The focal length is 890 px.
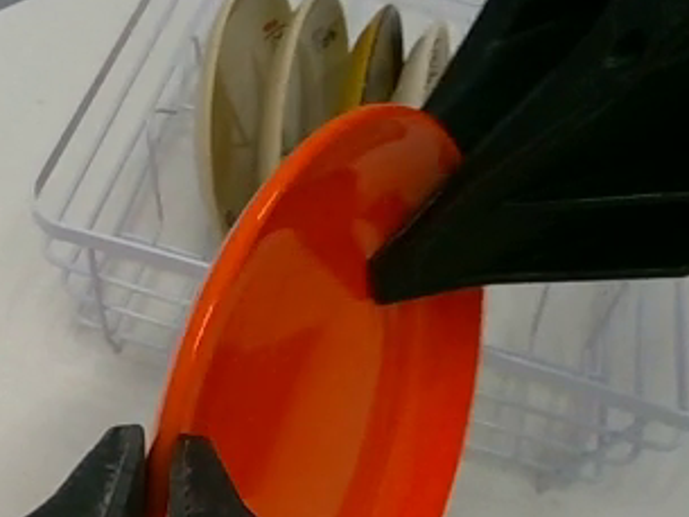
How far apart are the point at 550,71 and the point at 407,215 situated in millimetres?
45

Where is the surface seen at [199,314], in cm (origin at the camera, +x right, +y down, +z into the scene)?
(-2.4, 0.9, 14.3)

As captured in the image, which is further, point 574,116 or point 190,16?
point 190,16

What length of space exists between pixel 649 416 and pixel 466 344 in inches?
6.30

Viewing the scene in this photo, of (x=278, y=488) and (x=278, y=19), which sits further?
(x=278, y=19)

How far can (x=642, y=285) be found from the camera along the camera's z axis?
0.56m

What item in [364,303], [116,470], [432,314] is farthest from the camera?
[432,314]

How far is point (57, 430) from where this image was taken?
0.41 metres

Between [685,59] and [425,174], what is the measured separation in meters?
0.06

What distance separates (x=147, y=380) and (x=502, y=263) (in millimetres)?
261

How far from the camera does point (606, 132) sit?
207 mm

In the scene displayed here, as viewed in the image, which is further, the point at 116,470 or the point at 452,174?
the point at 452,174

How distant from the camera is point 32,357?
433mm

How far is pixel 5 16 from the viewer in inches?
23.26

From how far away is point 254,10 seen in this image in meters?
0.44

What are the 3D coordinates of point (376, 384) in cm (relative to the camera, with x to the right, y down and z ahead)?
(0.8, 3.5, 24.5)

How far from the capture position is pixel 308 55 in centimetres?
43.3

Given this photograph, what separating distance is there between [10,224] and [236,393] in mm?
341

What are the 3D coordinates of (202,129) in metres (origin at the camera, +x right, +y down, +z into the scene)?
(-0.065, -0.059, 0.406)

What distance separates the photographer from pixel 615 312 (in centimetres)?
54.6

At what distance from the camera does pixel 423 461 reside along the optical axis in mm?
256

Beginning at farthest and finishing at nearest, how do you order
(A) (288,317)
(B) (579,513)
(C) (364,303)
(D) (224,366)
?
(B) (579,513)
(C) (364,303)
(A) (288,317)
(D) (224,366)

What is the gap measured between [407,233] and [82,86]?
1.331 ft
